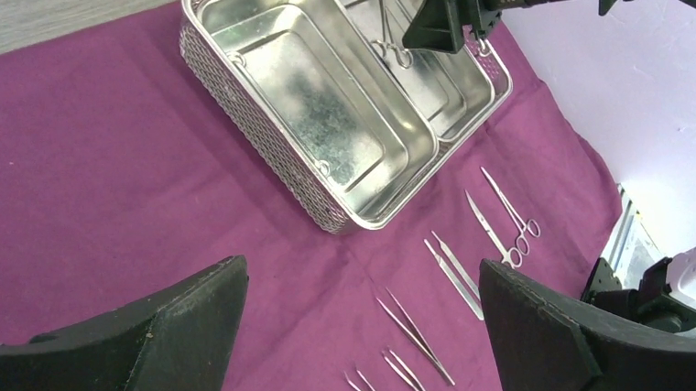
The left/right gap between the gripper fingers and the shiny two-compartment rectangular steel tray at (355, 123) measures 1 cm to the left.
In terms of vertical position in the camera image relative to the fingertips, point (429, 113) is further up.
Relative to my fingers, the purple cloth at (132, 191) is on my left.
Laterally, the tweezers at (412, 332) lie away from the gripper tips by 5 cm to the right.
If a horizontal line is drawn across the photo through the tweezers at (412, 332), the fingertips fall above it.
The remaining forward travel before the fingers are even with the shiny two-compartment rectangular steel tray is 28 cm.
